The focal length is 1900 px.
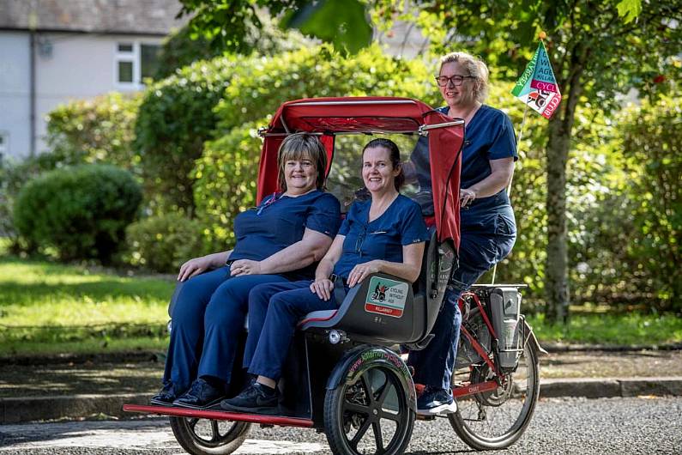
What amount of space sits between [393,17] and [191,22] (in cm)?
355

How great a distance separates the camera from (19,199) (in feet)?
111

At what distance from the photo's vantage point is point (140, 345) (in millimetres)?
16446

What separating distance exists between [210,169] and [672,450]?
14.2m

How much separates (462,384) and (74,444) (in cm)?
222

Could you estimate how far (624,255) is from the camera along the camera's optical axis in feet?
78.1

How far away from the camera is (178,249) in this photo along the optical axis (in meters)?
27.6

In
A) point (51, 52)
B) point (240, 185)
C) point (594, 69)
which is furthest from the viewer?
point (51, 52)

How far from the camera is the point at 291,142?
10264 millimetres

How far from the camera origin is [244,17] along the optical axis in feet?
58.8

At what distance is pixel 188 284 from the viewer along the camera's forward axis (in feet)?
31.9

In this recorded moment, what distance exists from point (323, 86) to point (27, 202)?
10787 millimetres

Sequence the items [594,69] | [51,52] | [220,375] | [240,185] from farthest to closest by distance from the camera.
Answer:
[51,52] → [240,185] → [594,69] → [220,375]

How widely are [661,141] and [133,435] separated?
1265 cm

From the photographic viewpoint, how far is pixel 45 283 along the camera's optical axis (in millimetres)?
25164

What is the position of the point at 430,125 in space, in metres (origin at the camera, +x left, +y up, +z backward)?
(-0.45, 0.51, -9.54)

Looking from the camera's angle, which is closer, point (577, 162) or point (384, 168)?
point (384, 168)

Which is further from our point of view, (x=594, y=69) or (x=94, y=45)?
(x=94, y=45)

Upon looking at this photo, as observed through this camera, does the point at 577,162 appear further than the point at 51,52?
No

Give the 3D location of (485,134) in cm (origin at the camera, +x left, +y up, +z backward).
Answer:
(-78, 50, -1026)

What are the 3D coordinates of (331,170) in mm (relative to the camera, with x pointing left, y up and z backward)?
(56, 336, -11148)

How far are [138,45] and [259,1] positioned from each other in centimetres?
4305

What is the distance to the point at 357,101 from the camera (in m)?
9.97
